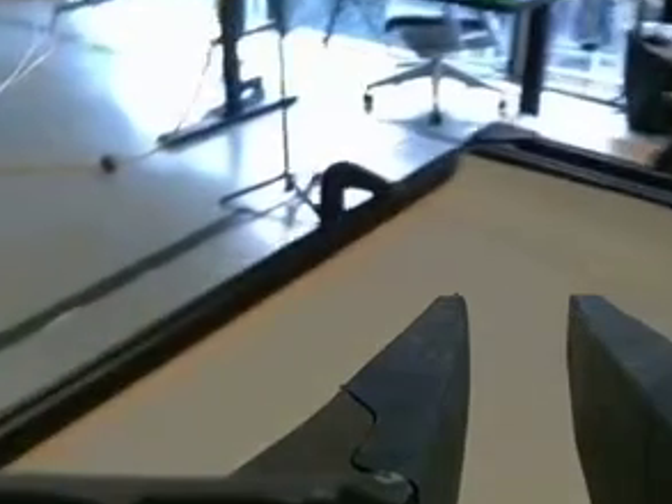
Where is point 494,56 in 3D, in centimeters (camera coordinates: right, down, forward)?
(73.5, -90.9, 332.8)

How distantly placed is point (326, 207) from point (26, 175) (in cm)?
240.6

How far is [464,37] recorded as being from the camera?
3.271 metres

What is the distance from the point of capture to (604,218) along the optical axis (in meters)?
0.652

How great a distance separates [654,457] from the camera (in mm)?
69

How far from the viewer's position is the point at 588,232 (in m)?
0.636

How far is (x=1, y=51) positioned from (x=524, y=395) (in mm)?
4182

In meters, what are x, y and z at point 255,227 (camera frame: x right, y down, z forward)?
(-0.254, -0.084, 2.495)

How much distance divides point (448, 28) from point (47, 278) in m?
1.963

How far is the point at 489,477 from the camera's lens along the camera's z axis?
1.347 feet

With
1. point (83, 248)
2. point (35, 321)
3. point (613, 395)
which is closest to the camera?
point (613, 395)

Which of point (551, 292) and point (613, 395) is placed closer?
point (613, 395)

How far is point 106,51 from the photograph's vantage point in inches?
160.12

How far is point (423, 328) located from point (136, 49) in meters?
4.304

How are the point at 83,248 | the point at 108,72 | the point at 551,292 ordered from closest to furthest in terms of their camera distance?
the point at 551,292 < the point at 83,248 < the point at 108,72

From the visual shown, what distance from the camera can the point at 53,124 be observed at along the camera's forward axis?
323.4 cm

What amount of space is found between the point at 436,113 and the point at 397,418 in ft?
11.037

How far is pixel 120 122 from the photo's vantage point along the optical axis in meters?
3.267

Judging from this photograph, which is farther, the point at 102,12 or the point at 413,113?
the point at 102,12

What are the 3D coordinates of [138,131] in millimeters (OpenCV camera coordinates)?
(-804, -505, 3170)

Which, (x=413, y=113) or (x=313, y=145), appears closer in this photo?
(x=313, y=145)

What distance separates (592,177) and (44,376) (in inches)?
60.52

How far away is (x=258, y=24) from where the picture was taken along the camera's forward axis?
362.0cm
